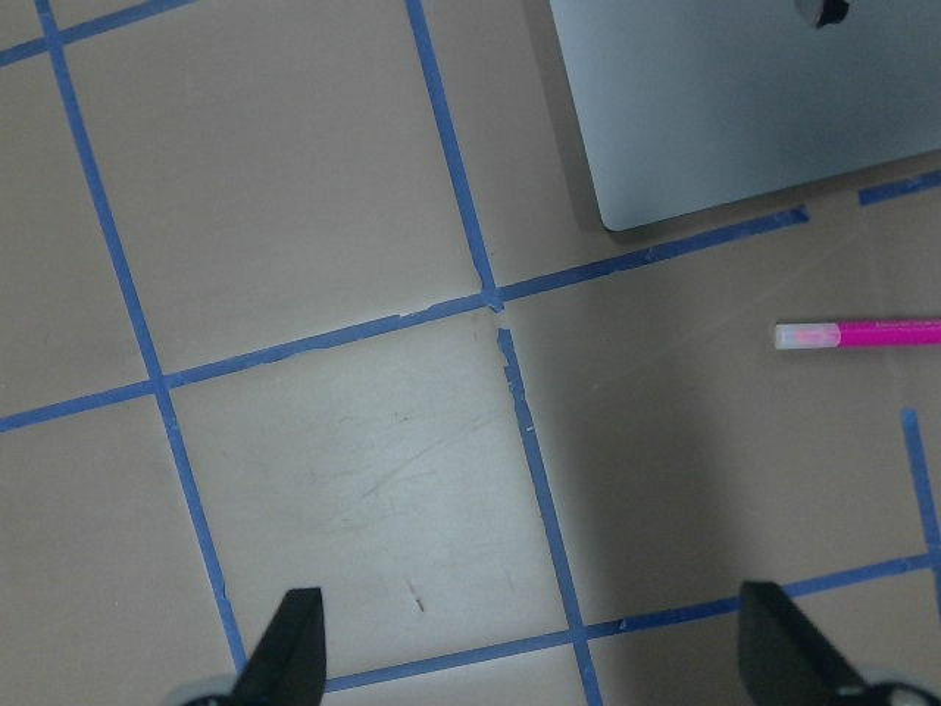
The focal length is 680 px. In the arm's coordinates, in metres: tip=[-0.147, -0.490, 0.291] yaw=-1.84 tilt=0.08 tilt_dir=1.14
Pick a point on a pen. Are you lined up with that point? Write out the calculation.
Pen: pixel (909, 331)
Spot straight below the gripper: (527, 399)
Offset right in the picture ≈ 0.238 m
Offset up in the picture ≈ 0.044 m
Picture right, in the arm's axes = (cos(yaw), sin(yaw)) = (cos(-1.84), sin(-1.84)) = (-0.266, -0.964)
Picture up, in the arm's axes = (-sin(yaw), cos(yaw)) = (0.964, -0.266)
Move = offset right * picture right + offset up * picture up = 0.238 * (-0.266, -0.964) + 0.044 * (0.964, -0.266) = (-0.021, -0.241) m
Target = tip + move = (-0.147, -0.490) + (-0.021, -0.241) = (-0.168, -0.731) m
Distance to move = sqrt((-0.021)^2 + (-0.241)^2) = 0.242 m
Lined up (within 0.02 m)? 0.242 >= 0.02, so no
